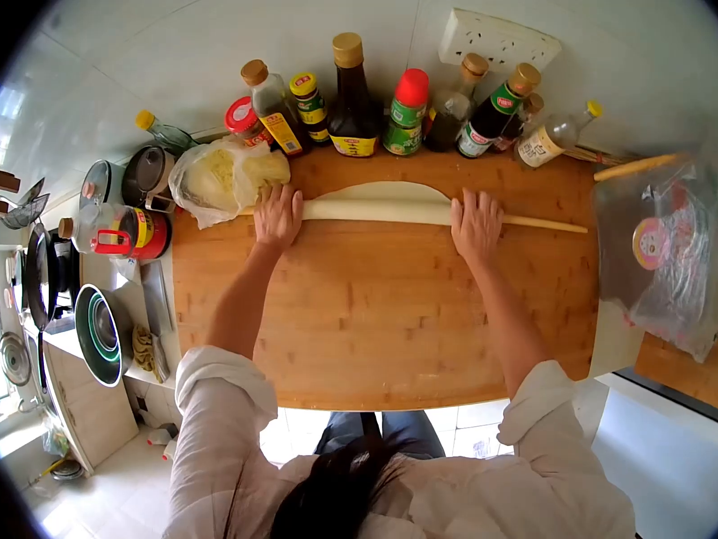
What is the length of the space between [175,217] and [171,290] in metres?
0.166

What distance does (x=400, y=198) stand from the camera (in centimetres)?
48.3

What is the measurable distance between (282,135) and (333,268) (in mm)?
252

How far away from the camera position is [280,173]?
46.8 centimetres

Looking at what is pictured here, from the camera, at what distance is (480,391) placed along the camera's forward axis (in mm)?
470

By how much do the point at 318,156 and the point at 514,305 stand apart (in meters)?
0.434

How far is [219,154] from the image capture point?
0.442 meters

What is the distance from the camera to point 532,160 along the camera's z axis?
42.4cm

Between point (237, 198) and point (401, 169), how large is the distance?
29.7 centimetres

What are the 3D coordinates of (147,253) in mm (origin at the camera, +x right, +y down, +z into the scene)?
(-462, -37, 467)

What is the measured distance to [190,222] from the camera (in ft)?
1.666

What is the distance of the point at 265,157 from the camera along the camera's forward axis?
443mm

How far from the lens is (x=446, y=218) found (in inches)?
18.81

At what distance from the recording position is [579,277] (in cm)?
46.8

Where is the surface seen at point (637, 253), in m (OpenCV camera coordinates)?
(0.523, -0.035, 0.316)

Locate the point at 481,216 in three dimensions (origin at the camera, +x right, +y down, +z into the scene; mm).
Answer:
(206, -91, 429)

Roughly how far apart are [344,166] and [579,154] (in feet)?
1.777
